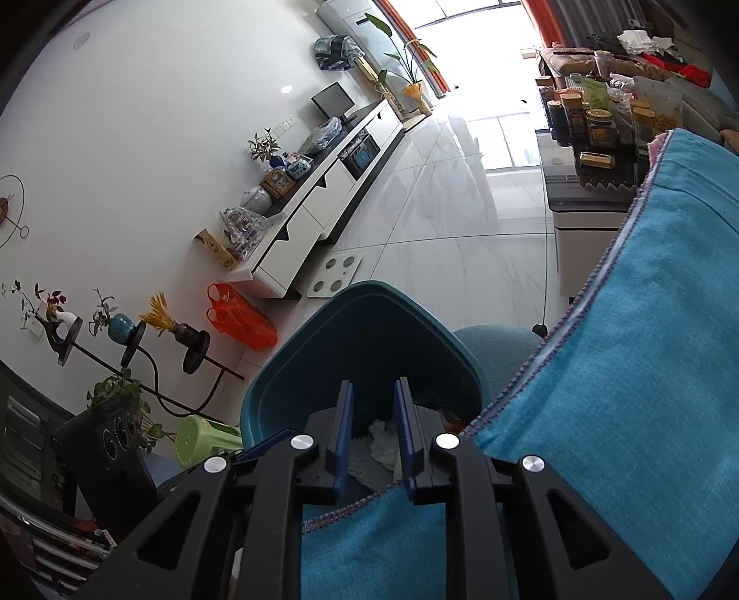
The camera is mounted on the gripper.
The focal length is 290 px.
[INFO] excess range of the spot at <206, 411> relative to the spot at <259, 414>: 116.0 cm
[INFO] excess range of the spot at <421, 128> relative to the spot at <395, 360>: 188.3 cm
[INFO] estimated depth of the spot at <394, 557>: 7.9 cm
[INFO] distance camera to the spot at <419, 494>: 6.6 cm
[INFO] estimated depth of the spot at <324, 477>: 6.8 cm
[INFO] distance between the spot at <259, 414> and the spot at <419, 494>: 22.5 cm
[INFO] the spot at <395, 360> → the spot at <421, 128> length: 266.4 cm
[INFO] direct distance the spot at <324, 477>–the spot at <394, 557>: 5.2 cm
